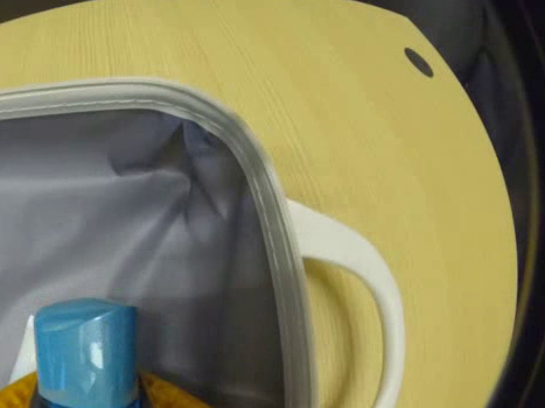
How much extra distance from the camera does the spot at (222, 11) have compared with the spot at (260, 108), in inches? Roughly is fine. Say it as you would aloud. three inches
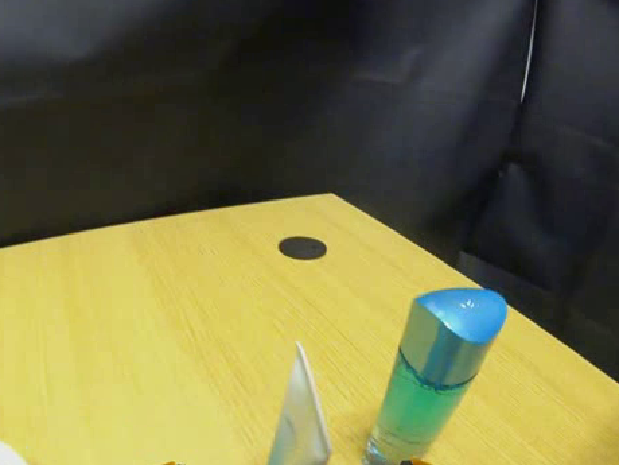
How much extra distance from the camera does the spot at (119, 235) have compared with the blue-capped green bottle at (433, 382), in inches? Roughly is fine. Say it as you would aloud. thirteen inches
